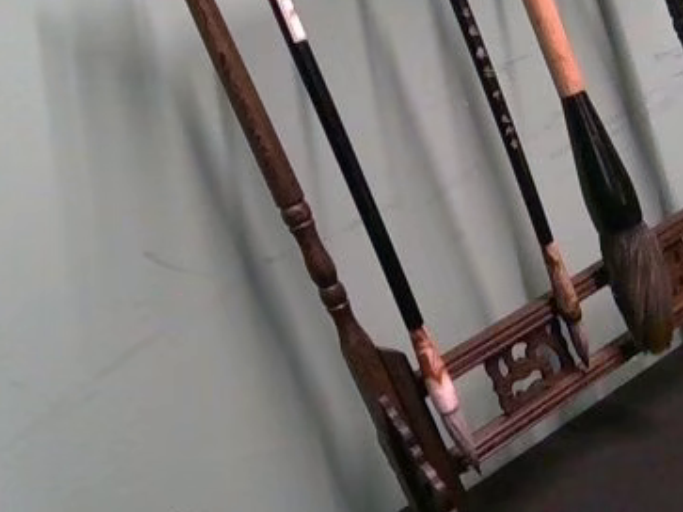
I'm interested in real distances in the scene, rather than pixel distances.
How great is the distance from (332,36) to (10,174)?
0.623 ft

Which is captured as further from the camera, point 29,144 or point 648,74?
point 648,74

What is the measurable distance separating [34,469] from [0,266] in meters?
0.107

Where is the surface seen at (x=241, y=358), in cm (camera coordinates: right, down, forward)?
(-5.5, 5.7, 42.6)

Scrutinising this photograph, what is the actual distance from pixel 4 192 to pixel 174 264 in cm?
9.3

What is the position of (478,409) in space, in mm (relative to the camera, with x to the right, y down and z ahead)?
(80, 88, 427)

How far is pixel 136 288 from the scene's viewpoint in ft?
1.348

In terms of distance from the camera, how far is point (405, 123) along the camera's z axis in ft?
1.465

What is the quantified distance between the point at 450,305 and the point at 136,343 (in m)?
0.183

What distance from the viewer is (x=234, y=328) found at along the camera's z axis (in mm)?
425

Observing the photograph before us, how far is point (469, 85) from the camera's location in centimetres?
45.6

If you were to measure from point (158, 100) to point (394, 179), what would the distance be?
0.465 feet

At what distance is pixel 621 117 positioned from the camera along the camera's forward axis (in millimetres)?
482

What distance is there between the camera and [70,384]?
40.5cm

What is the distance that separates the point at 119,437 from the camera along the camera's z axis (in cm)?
41.1

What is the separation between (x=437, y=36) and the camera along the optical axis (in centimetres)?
44.8

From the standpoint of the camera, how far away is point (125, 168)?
1.335 ft

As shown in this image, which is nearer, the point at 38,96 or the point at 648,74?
the point at 38,96

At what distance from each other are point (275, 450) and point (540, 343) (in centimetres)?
16.2

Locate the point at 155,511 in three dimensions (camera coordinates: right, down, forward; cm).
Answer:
(-10.0, 13.7, 41.4)
